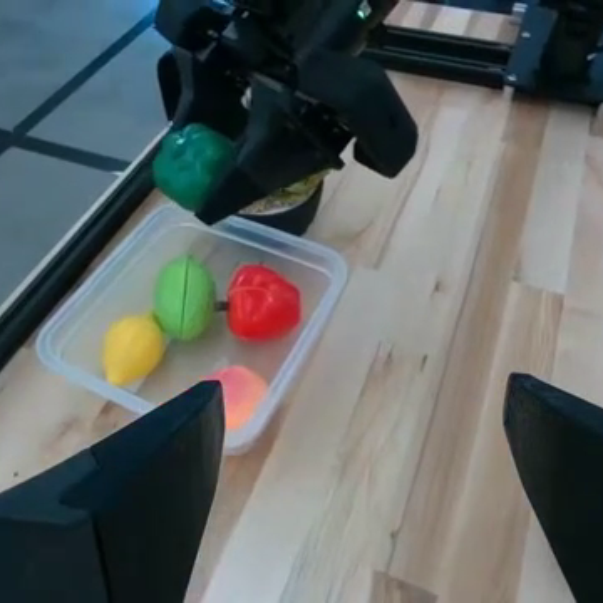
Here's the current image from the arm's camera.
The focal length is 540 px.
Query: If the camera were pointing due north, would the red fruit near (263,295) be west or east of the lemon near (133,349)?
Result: east
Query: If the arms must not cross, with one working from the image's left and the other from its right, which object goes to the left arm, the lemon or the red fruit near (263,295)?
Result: the lemon
